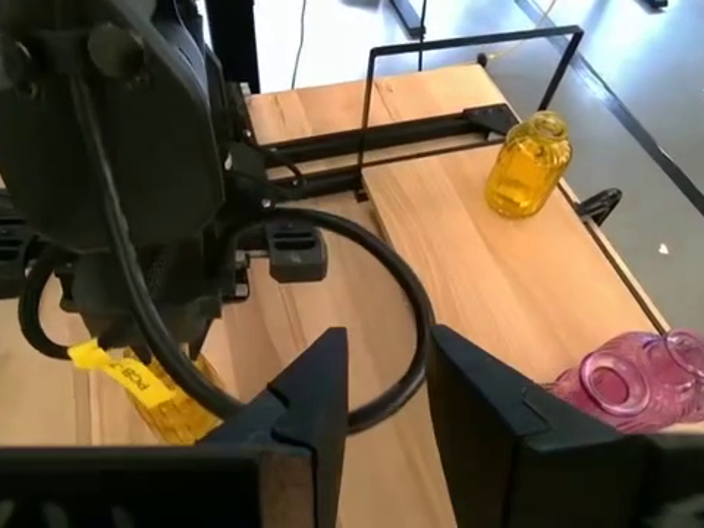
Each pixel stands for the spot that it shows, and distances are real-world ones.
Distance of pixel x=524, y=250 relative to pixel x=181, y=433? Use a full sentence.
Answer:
The real-world distance between pixel x=181, y=433 and pixel x=524, y=250 is approximately 34.2 centimetres.
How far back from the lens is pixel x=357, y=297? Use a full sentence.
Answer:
The distance between the camera and pixel x=357, y=297 comes out to 46.6 centimetres.
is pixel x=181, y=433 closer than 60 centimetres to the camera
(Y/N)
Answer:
Y
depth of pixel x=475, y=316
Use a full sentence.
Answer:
Pixel x=475, y=316 sits 41.5 centimetres from the camera.
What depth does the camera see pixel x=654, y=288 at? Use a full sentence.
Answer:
From the lens, pixel x=654, y=288 is about 152.1 centimetres away.
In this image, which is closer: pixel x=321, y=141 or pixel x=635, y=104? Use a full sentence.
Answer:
Weighing pixel x=321, y=141 against pixel x=635, y=104 for camera distance, the nearer is pixel x=321, y=141.
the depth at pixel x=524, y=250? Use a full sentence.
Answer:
Seen from the camera, pixel x=524, y=250 lies at a depth of 45.8 centimetres.
